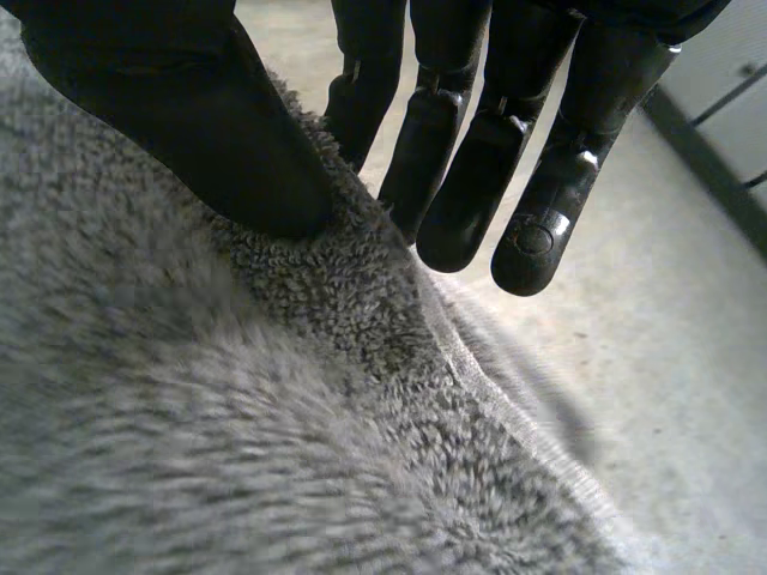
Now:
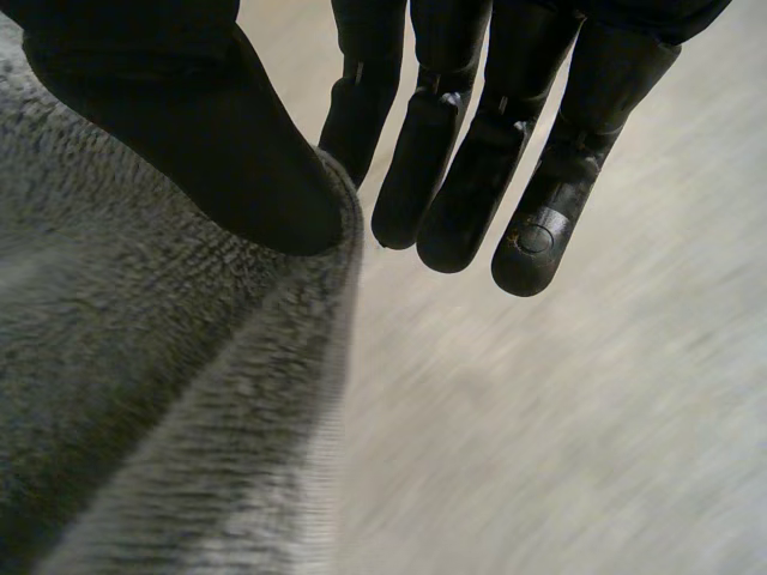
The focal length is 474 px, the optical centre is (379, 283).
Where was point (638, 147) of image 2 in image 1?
[508, 347]
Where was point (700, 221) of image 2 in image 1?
[551, 428]
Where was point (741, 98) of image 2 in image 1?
[591, 324]
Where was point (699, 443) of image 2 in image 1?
out of view
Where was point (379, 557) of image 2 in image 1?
out of view
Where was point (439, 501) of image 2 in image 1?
out of view
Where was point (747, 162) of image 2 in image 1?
[592, 381]
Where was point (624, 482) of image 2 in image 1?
out of view
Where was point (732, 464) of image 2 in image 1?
out of view
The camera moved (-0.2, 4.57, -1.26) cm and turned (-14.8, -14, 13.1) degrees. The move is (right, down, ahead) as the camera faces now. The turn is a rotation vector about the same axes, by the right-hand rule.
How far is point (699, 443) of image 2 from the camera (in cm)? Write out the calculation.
Match in image 1: out of view, so can't triangulate
Depth by eye ≈ 56.3 cm
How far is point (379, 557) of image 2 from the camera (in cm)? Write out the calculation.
Match in image 1: out of view, so can't triangulate
Depth by eye ≈ 52.0 cm
